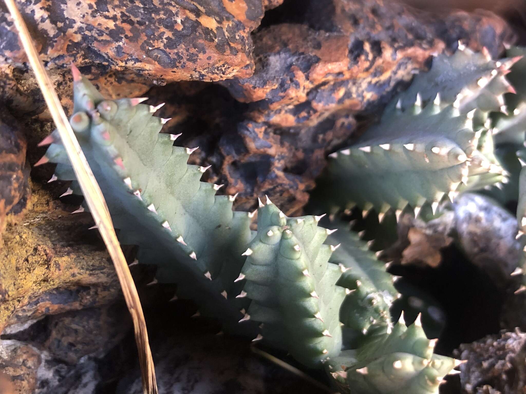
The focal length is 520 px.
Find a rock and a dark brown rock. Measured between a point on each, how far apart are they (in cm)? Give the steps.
Rock: pixel (470, 236), depth ≈ 11.9 cm
Dark brown rock: pixel (86, 332), depth ≈ 10.5 cm
Offset in the image plane ≈ 8.5 cm
Depth offset = 11.9 − 10.5 = 1.4 cm
Total distance = √(offset in the image plane² + depth offset²) = √(8.5² + 1.4²) = 8.6 cm
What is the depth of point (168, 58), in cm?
8.8
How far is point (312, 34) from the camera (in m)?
0.107
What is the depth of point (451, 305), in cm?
12.1
